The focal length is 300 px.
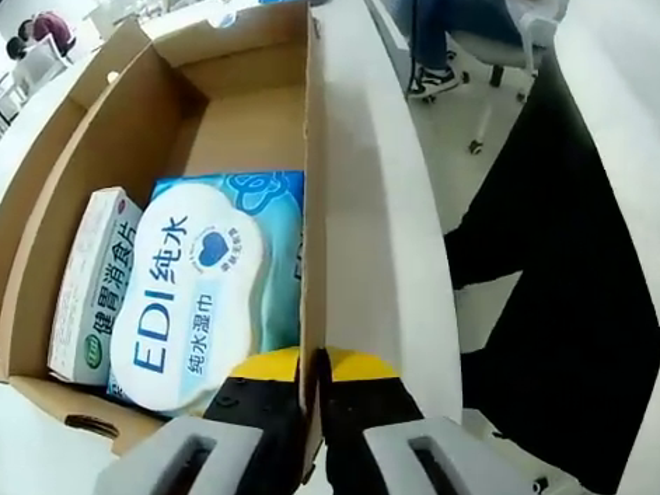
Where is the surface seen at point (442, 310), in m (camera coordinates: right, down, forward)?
(0.066, 0.037, 0.163)

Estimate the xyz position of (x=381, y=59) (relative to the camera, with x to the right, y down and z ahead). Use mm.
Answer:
(59, -196, 265)

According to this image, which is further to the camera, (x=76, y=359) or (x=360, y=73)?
(x=360, y=73)

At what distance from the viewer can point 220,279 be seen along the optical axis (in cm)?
11.7

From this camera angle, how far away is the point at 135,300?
11.6 cm

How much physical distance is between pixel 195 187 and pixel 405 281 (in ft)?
0.42

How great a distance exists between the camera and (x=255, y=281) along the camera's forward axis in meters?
0.12

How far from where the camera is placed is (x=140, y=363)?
0.10 m

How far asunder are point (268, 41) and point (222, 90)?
0.08 metres

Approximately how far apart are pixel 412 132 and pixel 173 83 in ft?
0.75

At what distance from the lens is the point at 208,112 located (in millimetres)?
254

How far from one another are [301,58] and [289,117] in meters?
0.06

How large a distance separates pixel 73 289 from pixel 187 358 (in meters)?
0.08

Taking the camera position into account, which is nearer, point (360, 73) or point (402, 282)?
point (402, 282)

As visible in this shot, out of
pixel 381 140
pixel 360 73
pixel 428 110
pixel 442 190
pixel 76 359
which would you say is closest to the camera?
pixel 76 359

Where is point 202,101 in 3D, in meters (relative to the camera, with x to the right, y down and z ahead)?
(-0.131, -0.150, 0.261)

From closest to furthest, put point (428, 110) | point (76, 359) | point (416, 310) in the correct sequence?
point (76, 359)
point (416, 310)
point (428, 110)

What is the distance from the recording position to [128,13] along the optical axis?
1.69 metres

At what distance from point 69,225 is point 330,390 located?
17.2 cm

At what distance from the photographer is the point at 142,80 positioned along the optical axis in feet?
0.61

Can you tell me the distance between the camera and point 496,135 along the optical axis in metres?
1.12

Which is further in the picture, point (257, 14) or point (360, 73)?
point (360, 73)

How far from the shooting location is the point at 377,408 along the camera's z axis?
0.07m
